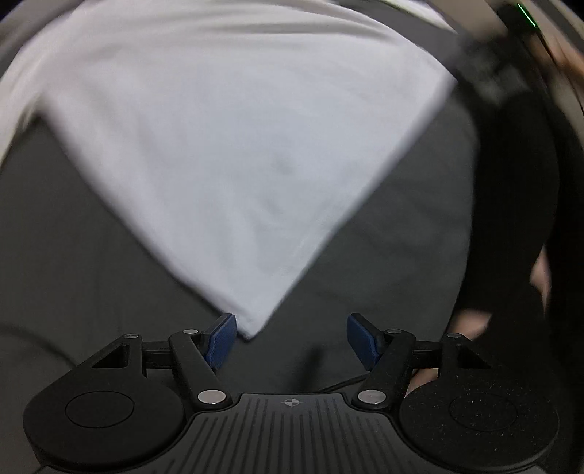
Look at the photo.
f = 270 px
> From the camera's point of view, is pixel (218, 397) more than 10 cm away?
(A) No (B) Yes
(A) No
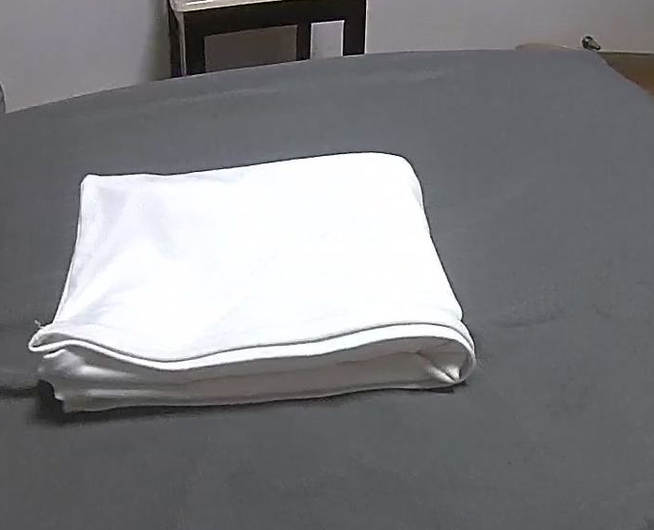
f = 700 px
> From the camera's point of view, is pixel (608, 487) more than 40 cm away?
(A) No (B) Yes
(A) No
